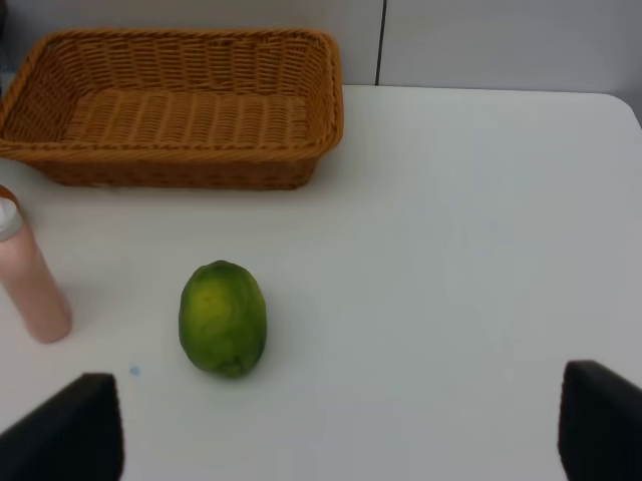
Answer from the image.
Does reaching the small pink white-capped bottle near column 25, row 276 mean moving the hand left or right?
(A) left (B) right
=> A
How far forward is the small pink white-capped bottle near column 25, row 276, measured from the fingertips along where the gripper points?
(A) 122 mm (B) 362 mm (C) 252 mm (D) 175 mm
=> C
